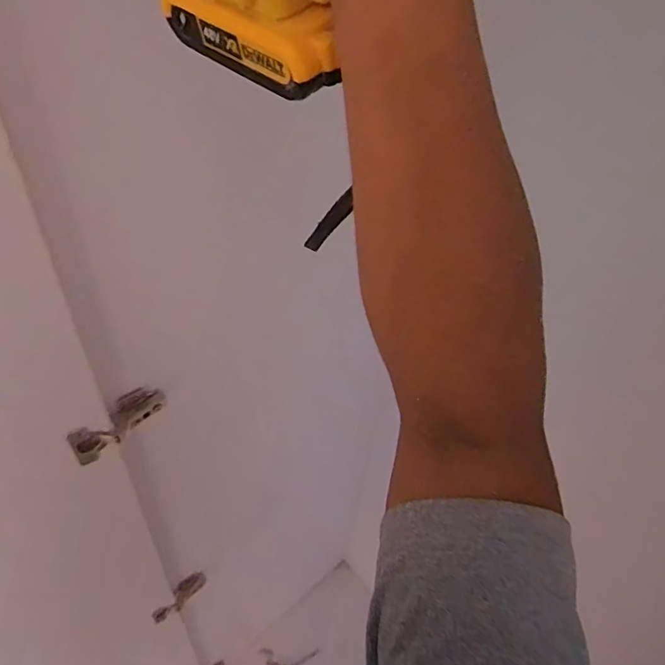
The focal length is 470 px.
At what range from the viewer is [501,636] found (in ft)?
0.639

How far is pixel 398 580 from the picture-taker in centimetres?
22.0

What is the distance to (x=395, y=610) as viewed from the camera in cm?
21.7

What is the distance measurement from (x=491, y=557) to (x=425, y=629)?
0.042m

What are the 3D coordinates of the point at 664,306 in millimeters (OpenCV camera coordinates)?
(180, -14, 252)

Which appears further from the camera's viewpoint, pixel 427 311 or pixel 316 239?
pixel 316 239

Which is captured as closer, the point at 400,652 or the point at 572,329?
the point at 400,652

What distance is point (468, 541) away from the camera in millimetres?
208

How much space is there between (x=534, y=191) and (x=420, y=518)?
0.305 metres

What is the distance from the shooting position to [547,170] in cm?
39.8

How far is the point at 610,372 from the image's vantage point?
0.883ft

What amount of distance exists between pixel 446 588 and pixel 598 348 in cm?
17.3

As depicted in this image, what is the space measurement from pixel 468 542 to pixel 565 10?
1.466 ft

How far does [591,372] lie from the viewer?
0.287 meters

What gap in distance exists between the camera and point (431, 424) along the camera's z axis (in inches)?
9.56

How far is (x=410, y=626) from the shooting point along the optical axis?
0.208 meters

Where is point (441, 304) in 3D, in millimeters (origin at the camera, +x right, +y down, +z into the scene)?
(53, -14, 230)

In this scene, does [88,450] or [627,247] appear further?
[88,450]

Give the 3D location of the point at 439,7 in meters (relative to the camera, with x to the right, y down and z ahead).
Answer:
(0.034, -0.104, 0.149)

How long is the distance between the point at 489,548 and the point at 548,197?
29.8cm

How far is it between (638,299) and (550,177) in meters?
0.163

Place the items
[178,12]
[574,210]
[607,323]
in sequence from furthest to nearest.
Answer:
[574,210]
[607,323]
[178,12]

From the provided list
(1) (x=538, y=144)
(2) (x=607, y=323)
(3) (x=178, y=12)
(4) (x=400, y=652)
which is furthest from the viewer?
(1) (x=538, y=144)
